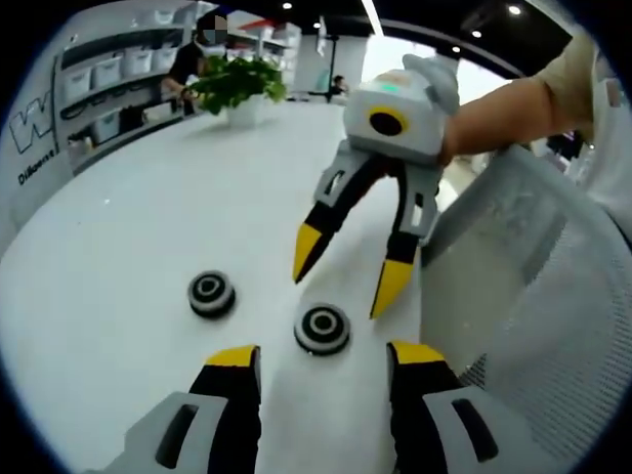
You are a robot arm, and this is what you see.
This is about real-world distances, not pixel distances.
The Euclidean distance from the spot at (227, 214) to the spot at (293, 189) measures 11.3 centimetres.
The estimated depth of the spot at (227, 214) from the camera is 27.7 centimetres.
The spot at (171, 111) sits 179.5 centimetres from the camera.
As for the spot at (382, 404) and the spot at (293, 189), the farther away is the spot at (293, 189).
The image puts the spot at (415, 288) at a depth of 20.7 centimetres.
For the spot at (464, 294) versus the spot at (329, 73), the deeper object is the spot at (329, 73).
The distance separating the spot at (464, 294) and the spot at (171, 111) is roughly 324.6 centimetres.
